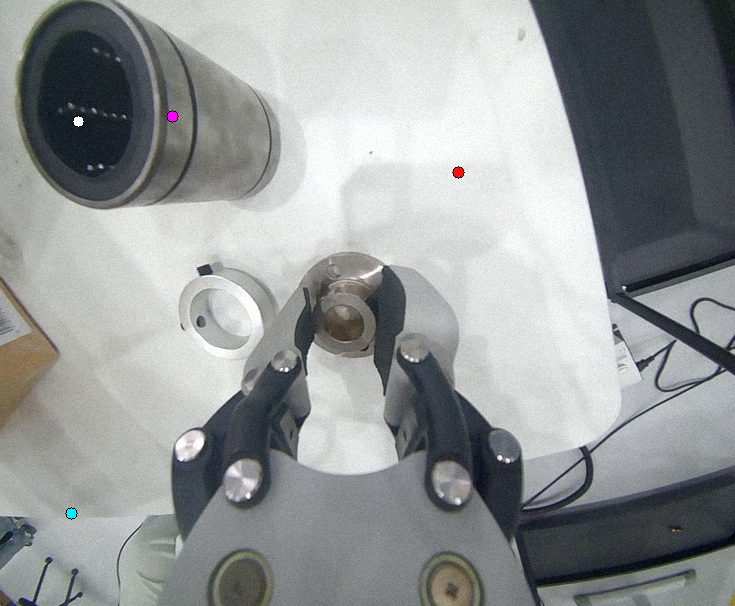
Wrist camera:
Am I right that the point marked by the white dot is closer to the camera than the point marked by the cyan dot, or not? Yes
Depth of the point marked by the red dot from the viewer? 4.5 in
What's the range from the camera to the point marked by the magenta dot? 2.5 in
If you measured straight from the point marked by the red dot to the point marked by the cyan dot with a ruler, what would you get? 21.7 in
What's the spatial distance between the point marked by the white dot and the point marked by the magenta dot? 1.6 in
